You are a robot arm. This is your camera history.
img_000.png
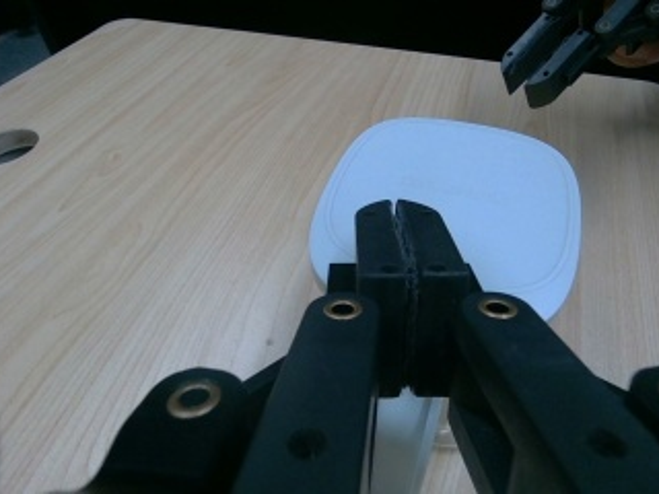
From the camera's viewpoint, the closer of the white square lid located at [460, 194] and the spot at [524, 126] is the white square lid located at [460, 194].
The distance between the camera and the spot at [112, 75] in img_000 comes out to 44.9 centimeters.
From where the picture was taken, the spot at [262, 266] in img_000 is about 27.1 centimeters away.
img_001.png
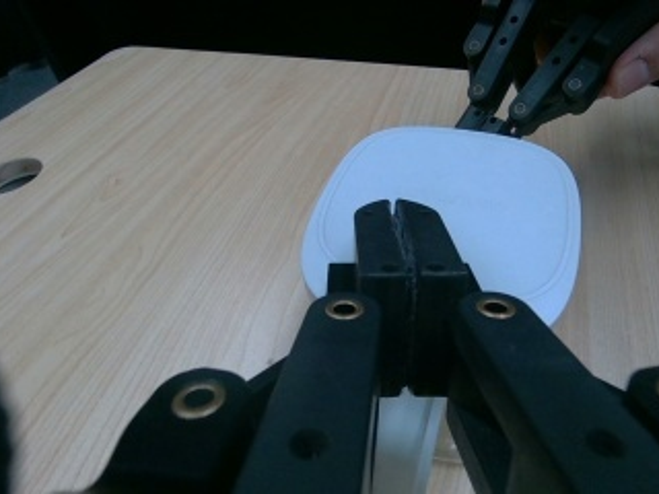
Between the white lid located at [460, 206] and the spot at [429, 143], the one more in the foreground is the white lid located at [460, 206].
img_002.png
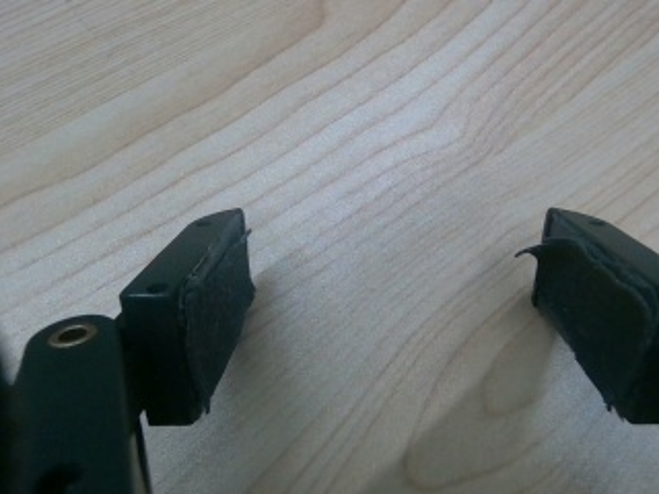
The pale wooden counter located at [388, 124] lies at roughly 12.9 centimeters from the camera.
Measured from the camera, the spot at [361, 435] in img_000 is 5.2 centimeters away.
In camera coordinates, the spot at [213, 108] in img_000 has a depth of 39.9 centimeters.
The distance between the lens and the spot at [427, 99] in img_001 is 40.9 centimeters.
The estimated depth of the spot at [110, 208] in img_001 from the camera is 33.5 centimeters.
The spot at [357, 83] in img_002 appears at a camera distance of 13.6 centimeters.
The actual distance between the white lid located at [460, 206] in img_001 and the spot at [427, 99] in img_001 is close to 30.6 centimeters.
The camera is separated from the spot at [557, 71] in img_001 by 18.7 centimeters.
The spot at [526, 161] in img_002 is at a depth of 12.0 centimeters.
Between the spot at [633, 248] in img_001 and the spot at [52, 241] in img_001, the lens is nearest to the spot at [633, 248] in img_001.
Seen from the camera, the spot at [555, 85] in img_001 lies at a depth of 18.9 centimeters.
